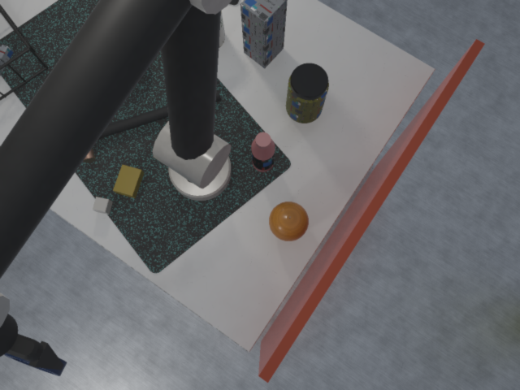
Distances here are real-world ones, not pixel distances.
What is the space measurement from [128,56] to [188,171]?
400 millimetres

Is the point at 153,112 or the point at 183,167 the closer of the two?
the point at 183,167

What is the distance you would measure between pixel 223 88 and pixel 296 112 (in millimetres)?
190

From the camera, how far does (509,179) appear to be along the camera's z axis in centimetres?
182.1

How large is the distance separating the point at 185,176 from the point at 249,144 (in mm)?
221

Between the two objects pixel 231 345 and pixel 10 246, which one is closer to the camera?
pixel 10 246

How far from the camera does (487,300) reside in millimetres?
1717

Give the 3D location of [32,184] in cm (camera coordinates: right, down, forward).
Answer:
(-24.1, -1.1, 50.4)

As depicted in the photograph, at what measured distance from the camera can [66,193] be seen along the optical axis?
3.443 feet

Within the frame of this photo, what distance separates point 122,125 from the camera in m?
1.057

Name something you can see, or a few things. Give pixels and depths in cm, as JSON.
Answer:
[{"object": "block", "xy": [102, 205], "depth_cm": 101.0}]

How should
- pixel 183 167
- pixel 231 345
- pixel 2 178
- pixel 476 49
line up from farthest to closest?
pixel 231 345 → pixel 476 49 → pixel 183 167 → pixel 2 178

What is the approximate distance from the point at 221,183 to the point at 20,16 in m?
0.656

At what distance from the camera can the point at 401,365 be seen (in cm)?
166.7

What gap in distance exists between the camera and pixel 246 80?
1110 mm

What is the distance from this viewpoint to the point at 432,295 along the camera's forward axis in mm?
1722

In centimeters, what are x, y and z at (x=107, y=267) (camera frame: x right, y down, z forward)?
(-56.0, 26.7, 175.3)

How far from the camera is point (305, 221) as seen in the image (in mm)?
966
